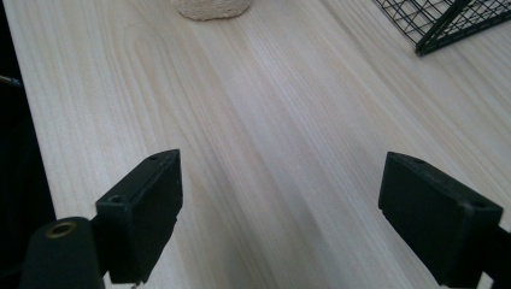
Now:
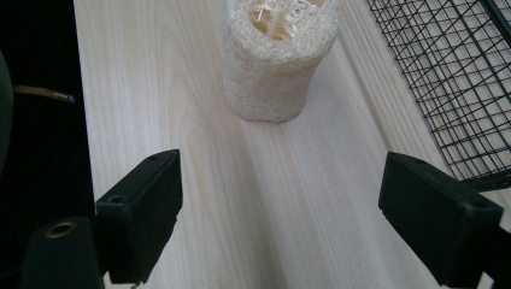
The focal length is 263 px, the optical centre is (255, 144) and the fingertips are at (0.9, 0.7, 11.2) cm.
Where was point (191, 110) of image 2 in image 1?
[134, 20]
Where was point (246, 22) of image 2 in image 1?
out of view
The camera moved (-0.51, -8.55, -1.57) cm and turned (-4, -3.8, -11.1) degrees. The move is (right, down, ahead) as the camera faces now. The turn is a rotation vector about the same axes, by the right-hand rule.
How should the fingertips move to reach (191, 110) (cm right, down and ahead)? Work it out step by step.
Match in image 1: (134, 20)
Lens distortion: small
With the camera's turn undone = (134, 20) rotated by (4, 3.8, 11.1) degrees = (178, -20)
Parallax in y = -20 - 110 = -130 px
Pixels from centre = -20 - 144 = -164 px
Depth = (focal length × move down - pixels from centre × move ahead) / parallax = (263 × (-8.55) - (-164) × (-1.57)) / (-130) = (-2248.65 - 257.48) / (-130) = -2506.13 / (-130) = 19.3 cm
Right of the camera = (x - centre x) × depth / focal length = (191 - 255) × 19.3 / 263 = -4.7 cm
Down from the camera = (y - centre y) × depth / focal length = (110 - 144) × 19.3 / 263 = -2.5 cm
Offset = (right, down, depth) - fingertips = (-4.7, -2.5, 19.3) - (0.9, 0.7, 11.2) = (-5.6, -3.2, 8.1) cm
Would closing now pinch that exact spot? no
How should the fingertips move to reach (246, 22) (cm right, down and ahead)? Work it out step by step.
Match in image 1: out of view, so can't triangulate
Estimated depth ≈ 12.3 cm
Right of the camera = (x - centre x) × depth / focal length = (246 - 255) × 12.3 / 263 = -0.4 cm
Down from the camera = (y - centre y) × depth / focal length = (22 - 144) × 12.3 / 263 = -5.7 cm
Offset = (right, down, depth) - fingertips = (-0.4, -5.7, 12.3) - (0.9, 0.7, 11.2) = (-1.3, -6.4, 1.1) cm
Would closing now pinch that exact spot? no
